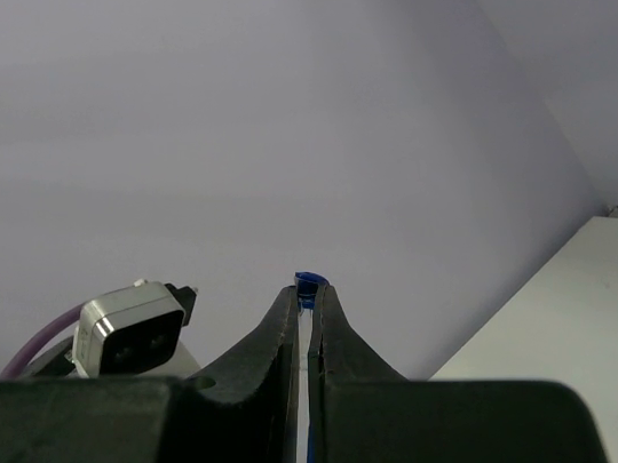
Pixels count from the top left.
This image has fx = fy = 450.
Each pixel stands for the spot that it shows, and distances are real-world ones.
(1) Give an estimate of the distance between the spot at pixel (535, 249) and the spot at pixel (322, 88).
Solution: It's about 43.6 centimeters.
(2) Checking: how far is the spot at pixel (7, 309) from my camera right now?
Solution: I'd estimate 58.4 centimeters.
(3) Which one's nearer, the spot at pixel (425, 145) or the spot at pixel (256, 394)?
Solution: The spot at pixel (256, 394) sits closer.
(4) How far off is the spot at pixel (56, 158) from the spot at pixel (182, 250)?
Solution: They're about 19.4 centimeters apart.
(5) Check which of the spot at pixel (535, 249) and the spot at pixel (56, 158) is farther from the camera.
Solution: The farther one is the spot at pixel (535, 249).
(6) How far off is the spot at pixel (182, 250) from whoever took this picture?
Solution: Approximately 62.4 centimeters.
